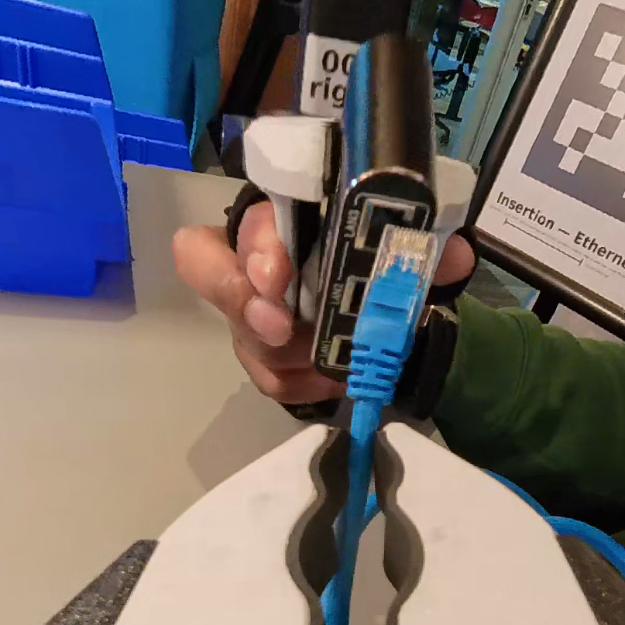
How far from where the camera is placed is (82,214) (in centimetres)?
35.7

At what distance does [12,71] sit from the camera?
505mm

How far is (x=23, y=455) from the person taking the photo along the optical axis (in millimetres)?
269

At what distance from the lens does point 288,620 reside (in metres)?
0.073

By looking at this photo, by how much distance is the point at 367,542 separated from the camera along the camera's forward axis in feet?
0.863

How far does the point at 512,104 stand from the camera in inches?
28.00

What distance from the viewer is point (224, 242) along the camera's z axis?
0.245m
